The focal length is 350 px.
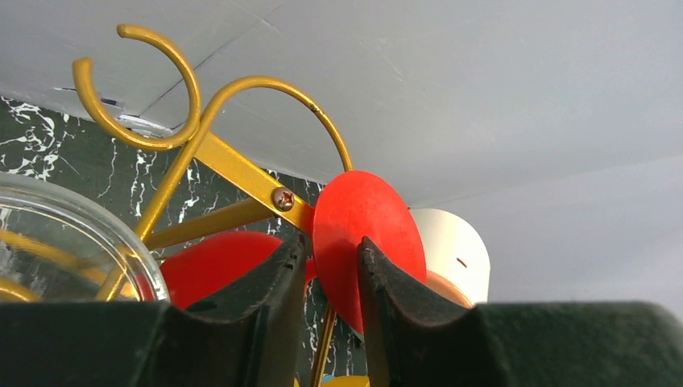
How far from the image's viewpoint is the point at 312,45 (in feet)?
1.11

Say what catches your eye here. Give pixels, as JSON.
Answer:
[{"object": "wine glass rack", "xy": [242, 172]}, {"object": "hook", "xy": [274, 79]}]

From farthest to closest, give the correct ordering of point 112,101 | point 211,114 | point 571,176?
1. point 571,176
2. point 112,101
3. point 211,114

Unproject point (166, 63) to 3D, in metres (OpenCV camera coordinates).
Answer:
(-0.168, -0.133, 0.343)

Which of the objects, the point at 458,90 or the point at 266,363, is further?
the point at 458,90

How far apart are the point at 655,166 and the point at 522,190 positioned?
0.25 meters

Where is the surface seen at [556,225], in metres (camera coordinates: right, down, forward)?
(0.521, 0.067, 0.810)

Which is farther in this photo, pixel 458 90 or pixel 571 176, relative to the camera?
pixel 571 176

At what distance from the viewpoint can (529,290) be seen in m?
0.82

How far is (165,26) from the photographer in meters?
0.30

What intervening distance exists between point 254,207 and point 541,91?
46.7cm

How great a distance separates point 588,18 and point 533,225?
607 mm

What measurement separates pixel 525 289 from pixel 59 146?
925 millimetres

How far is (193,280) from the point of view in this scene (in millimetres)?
197

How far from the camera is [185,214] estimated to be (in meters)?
0.46

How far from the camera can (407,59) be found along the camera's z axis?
0.37m

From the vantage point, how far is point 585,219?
778mm

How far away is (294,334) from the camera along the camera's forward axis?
12.1 cm
